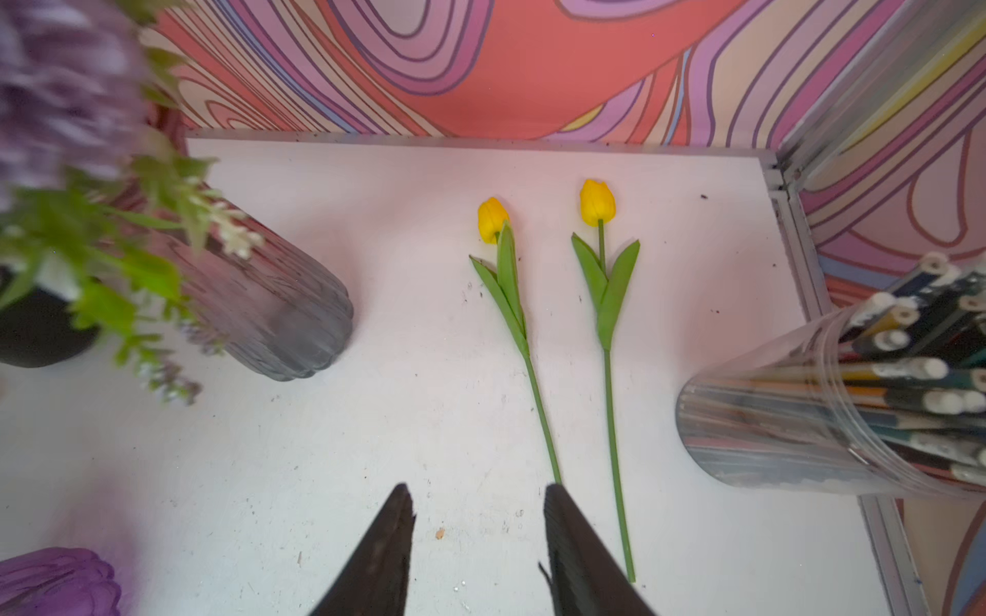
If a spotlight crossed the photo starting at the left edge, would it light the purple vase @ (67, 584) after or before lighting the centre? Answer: before
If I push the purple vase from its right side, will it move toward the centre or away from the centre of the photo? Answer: away from the centre
